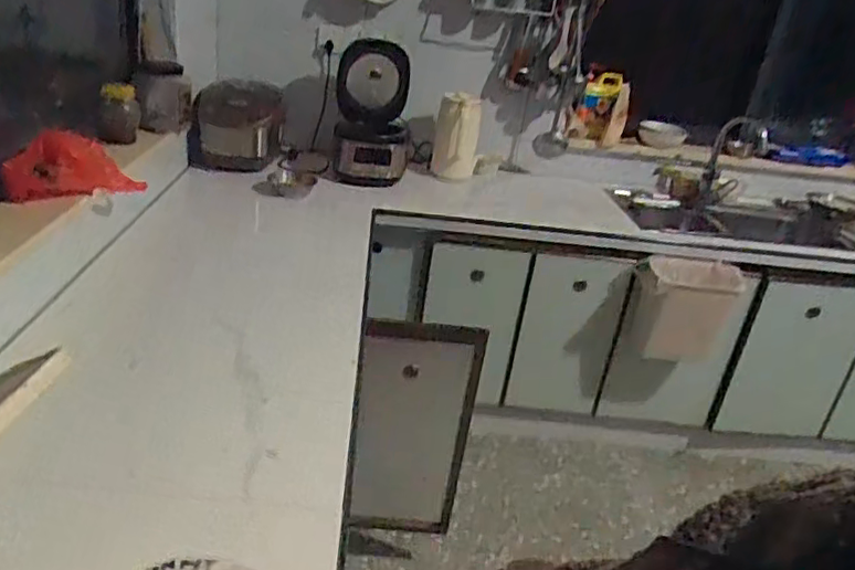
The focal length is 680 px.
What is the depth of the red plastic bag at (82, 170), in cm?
135.4
